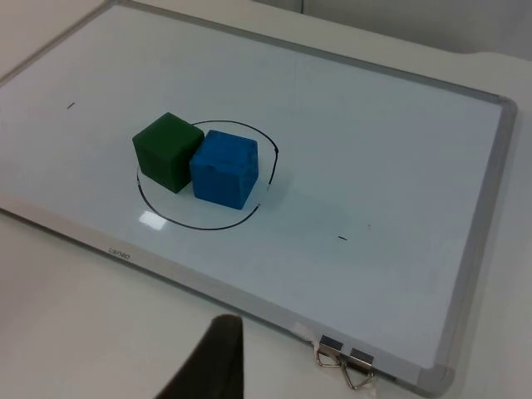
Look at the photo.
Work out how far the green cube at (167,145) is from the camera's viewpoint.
The depth is 48.0 centimetres.
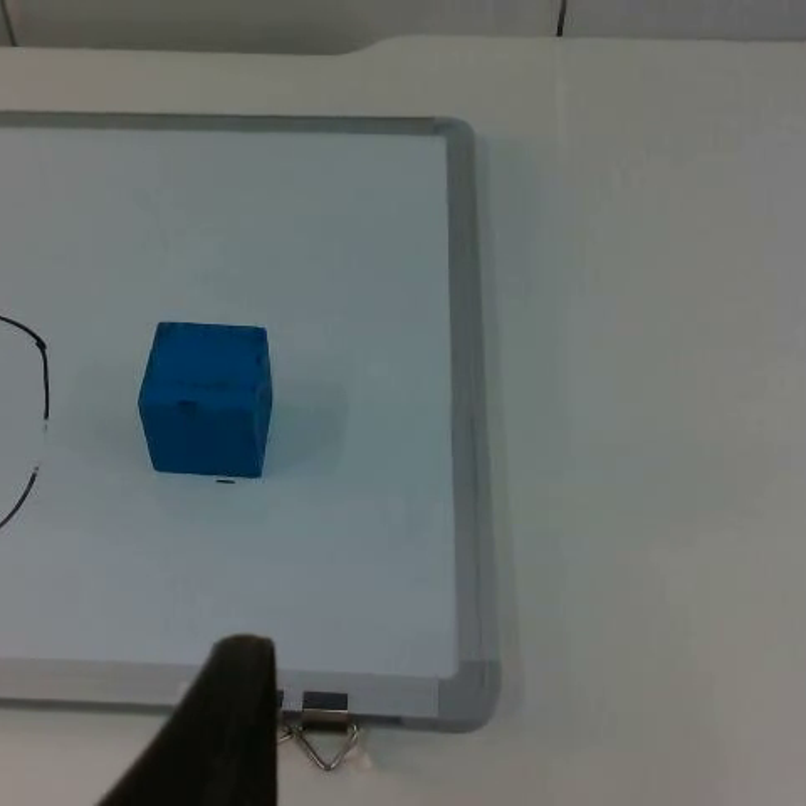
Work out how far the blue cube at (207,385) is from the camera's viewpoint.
The depth is 42.9 centimetres.
